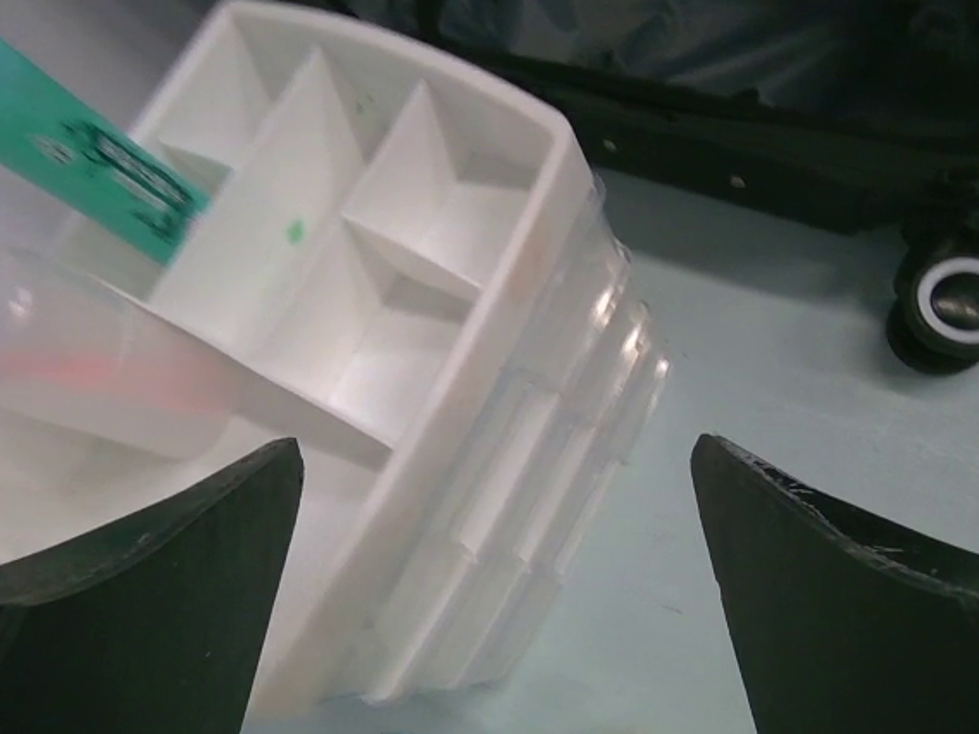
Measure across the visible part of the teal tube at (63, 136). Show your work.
True size ≈ 3.0 cm
Edge pixels: (30, 180), (87, 106)
Apparent size = sqrt((87 - 30)^2 + (180 - 106)^2) = 93 px
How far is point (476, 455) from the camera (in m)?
0.246
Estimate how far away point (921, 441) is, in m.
0.367
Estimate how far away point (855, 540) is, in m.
0.084
